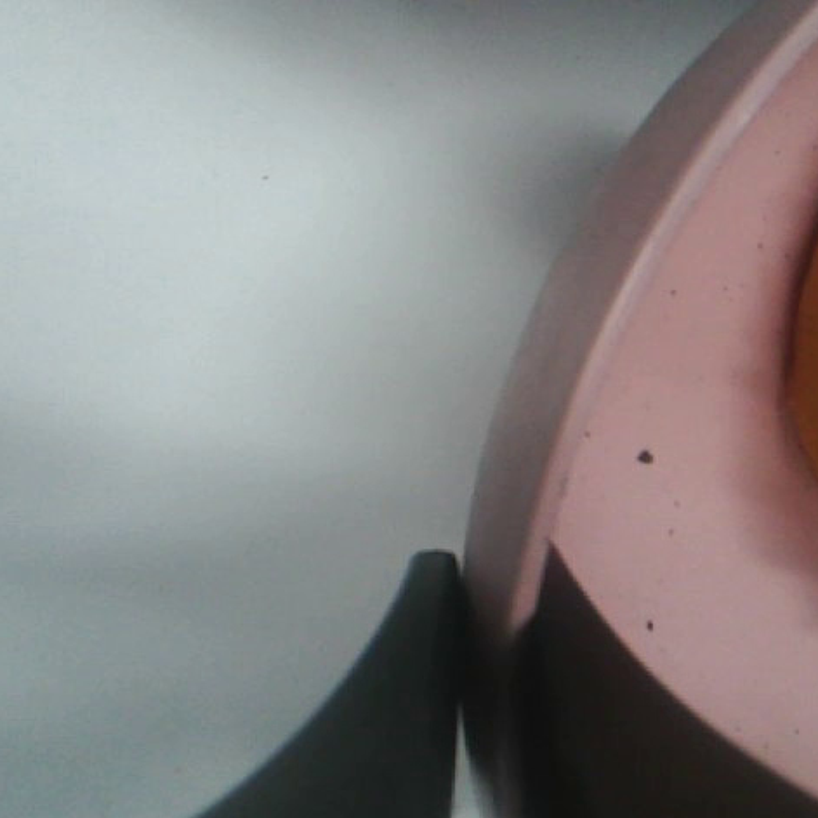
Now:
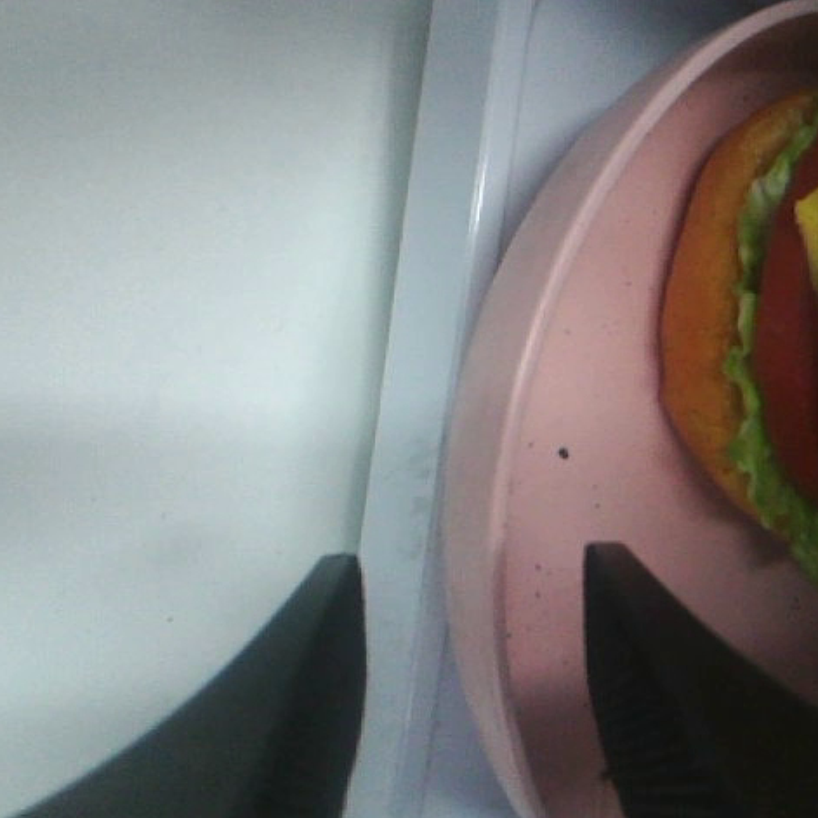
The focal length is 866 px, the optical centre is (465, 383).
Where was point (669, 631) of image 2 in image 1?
on the gripper
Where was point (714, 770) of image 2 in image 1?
on the gripper
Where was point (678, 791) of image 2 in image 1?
on the gripper
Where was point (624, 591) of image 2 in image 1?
on the gripper
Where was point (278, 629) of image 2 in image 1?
on the gripper
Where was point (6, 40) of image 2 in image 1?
out of view
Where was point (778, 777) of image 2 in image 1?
on the gripper
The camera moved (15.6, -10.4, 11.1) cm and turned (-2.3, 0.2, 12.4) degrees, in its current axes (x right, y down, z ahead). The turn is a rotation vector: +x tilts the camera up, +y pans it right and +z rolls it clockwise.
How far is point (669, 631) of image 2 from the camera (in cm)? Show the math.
Match in image 1: it moves with the camera, so can't triangulate
Depth: about 9.3 cm
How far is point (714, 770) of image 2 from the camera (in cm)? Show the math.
Match in image 1: it moves with the camera, so can't triangulate
Depth: about 7.4 cm
